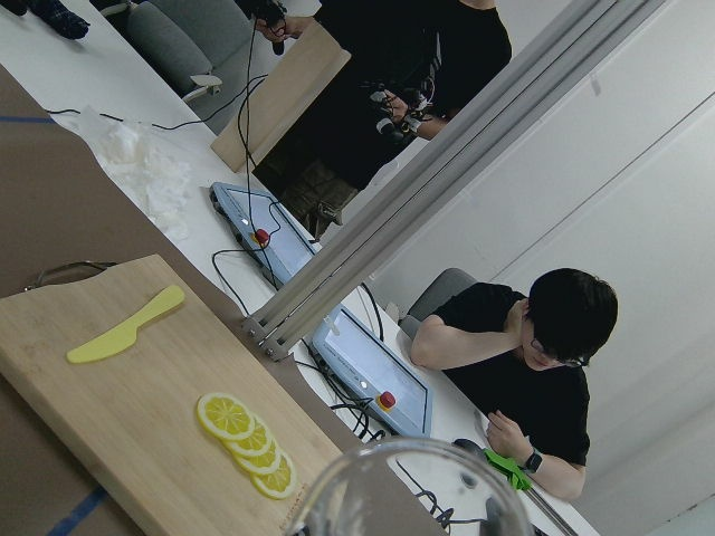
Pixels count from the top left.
Is the point at (655, 104) nearer the camera than the point at (493, 457) is?
Answer:
no
Need depth of the point at (306, 34) from the camera.
Answer:
Around 1.17 m.
Is it the point at (275, 78) or the point at (234, 465) that's farther from the camera?
Answer:
The point at (275, 78) is deeper.
Q: distance between the point at (612, 92) and the point at (640, 327)?
Answer:
That's roughly 1.08 m.
